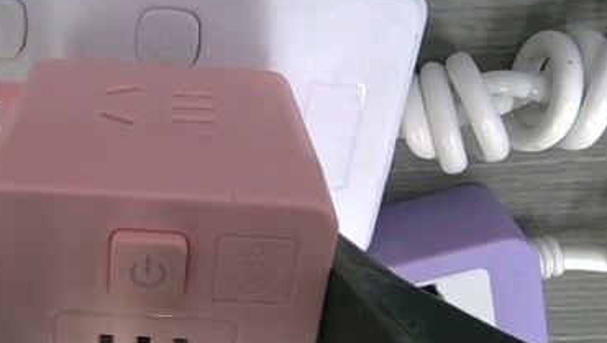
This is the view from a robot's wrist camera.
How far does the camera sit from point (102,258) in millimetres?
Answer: 108
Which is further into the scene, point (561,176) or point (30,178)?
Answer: point (561,176)
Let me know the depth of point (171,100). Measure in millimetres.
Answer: 135
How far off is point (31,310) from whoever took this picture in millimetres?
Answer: 110
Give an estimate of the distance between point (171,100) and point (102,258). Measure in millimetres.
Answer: 39
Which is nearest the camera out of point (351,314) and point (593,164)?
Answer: point (351,314)
